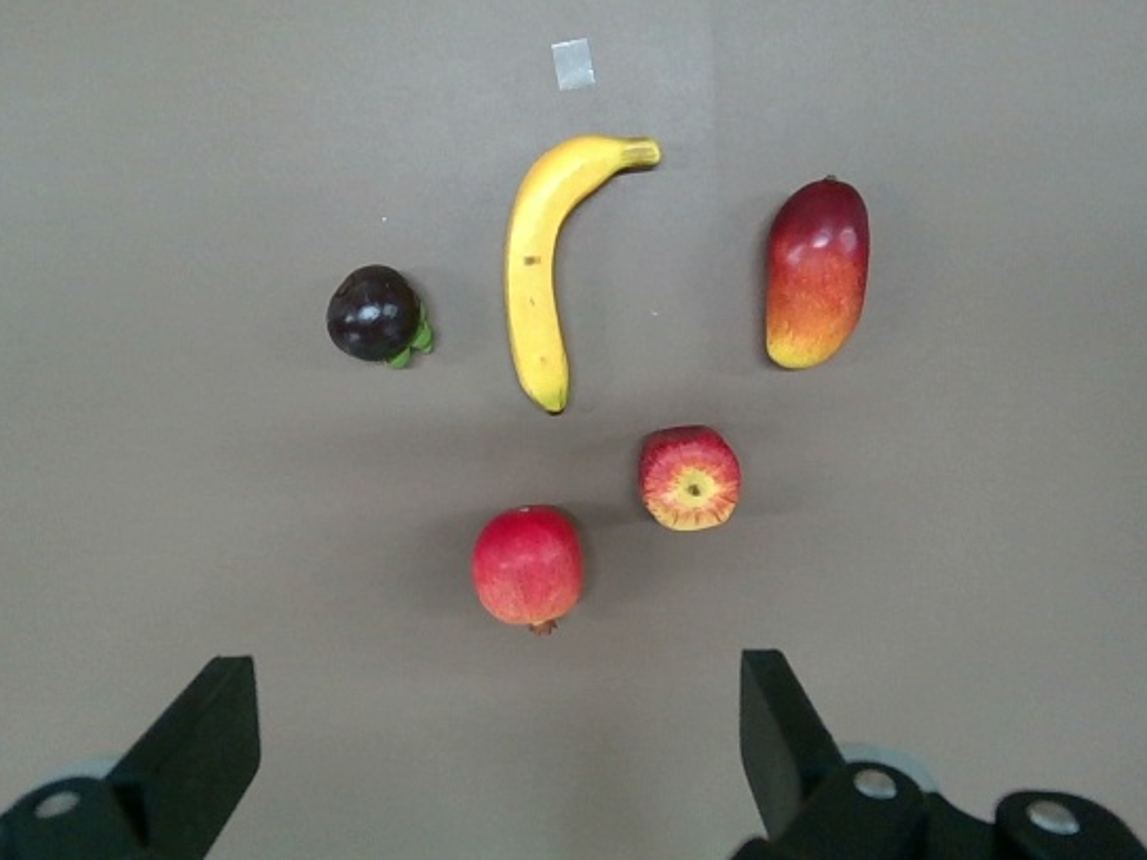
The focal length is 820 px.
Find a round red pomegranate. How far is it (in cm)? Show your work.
Pixel: (529, 552)
Opposite edges: (527, 508), (527, 624)
Apparent size = 624 - 508 = 116 px
Actual size ~ 7.6 cm
Depth = focal length * actual size / apparent size = 820 * 7.6 / 116 = 53.7 cm
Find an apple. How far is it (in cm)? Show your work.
Pixel: (687, 463)
Opposite edges: (689, 425), (689, 529)
Apparent size = 529 - 425 = 104 px
Actual size ~ 6.7 cm
Depth = focal length * actual size / apparent size = 820 * 6.7 / 104 = 52.8 cm
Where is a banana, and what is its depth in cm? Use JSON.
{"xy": [579, 163], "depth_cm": 51.6}
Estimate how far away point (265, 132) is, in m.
0.550
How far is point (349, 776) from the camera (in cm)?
63.2
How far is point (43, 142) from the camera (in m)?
0.554
